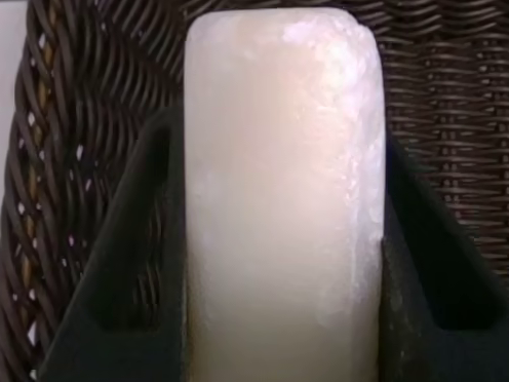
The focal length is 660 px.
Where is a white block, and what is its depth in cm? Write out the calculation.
Pixel: (281, 64)
Opposite edges: (189, 255), (379, 255)
Size in the image = 379 − 189 = 190 px
Actual size ≈ 2.7 cm
Distance from the camera = focal length × actual size ÷ size in the image = 660 × 2.7 ÷ 190 = 9.4 cm
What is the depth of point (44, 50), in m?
0.180
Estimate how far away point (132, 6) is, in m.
0.211
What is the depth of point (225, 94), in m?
0.093
